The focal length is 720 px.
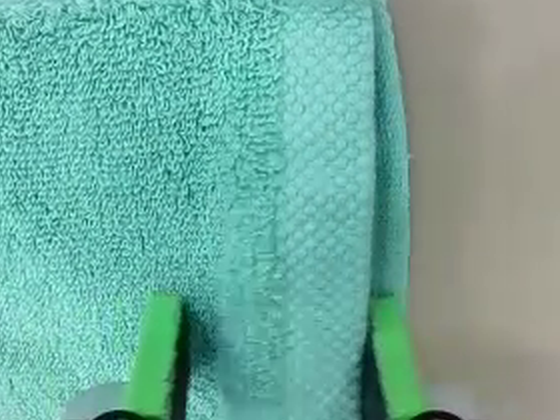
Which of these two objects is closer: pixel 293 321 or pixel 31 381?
pixel 293 321

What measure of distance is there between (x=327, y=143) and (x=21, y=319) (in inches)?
3.21

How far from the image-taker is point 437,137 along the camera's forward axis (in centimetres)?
14.2

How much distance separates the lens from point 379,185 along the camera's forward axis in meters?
0.138

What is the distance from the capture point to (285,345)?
0.466 feet

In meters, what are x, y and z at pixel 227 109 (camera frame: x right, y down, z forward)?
(-0.010, -0.018, 0.130)

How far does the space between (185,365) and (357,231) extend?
4.1 cm

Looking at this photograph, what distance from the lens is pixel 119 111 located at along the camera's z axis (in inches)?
5.29

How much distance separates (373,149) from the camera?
128 mm

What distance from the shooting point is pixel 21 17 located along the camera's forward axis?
0.131 meters

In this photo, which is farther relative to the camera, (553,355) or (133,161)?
(553,355)

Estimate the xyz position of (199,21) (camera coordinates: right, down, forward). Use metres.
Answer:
(-0.014, -0.034, 0.126)

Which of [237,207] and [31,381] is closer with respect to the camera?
[237,207]

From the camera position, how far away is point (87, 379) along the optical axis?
0.160m

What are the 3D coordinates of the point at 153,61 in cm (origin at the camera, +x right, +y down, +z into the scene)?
(-2.3, -2.7, 12.9)

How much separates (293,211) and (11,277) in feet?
0.218

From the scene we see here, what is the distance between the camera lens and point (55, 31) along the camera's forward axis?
0.427 feet

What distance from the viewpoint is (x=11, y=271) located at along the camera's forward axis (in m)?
0.152

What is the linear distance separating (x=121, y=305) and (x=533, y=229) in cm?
8.8

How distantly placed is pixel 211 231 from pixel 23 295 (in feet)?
0.159
